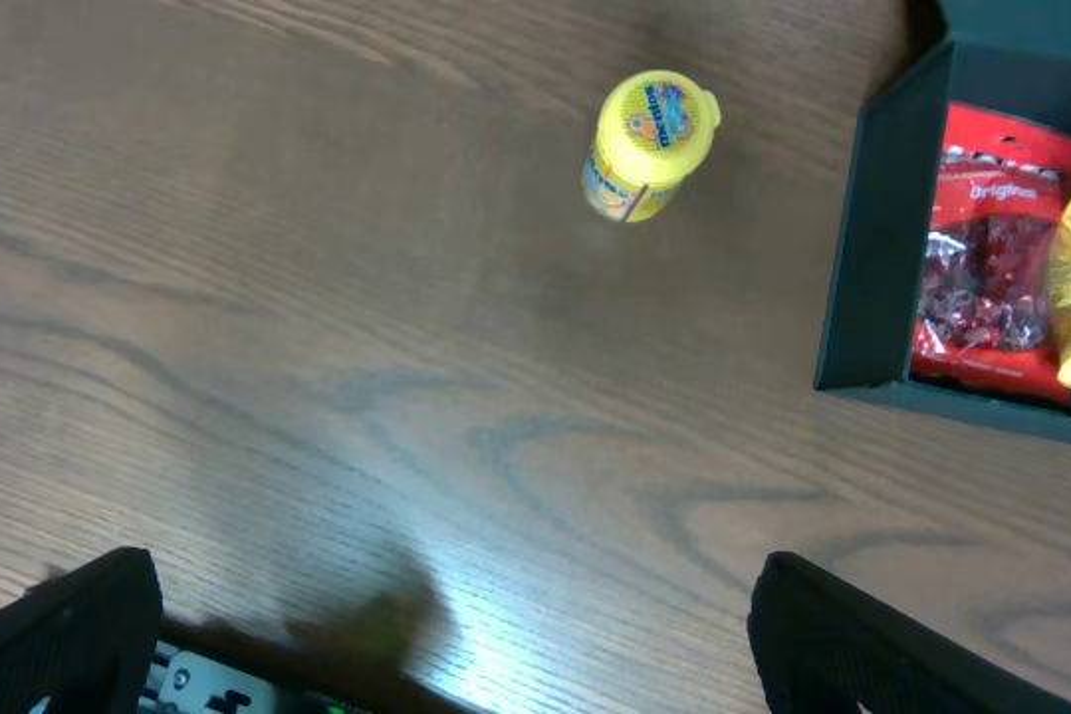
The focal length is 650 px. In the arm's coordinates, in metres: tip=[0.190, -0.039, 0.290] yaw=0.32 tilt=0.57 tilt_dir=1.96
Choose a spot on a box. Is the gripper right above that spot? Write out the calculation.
Box: pixel (1002, 66)
Spot straight below the gripper: (467, 466)
Offset right in the picture ≈ 0.273 m
Offset up in the picture ≈ 0.209 m
Picture right, in the arm's axes = (cos(yaw), sin(yaw)) = (cos(0.32), sin(0.32)) = (0.949, 0.315)
Picture up, in the arm's axes = (-sin(yaw), cos(yaw)) = (-0.315, 0.949)
Move = offset right × picture right + offset up × picture up = 0.273 × (0.949, 0.315) + 0.209 × (-0.315, 0.949) = (0.193, 0.284) m
Goal = tip + move = (0.190, -0.039) + (0.193, 0.284) = (0.383, 0.245) m
Length of the move = √(0.193² + 0.284²) = 0.343 m
Lined up (within 0.02 m)? 0.343 ≥ 0.02, so no
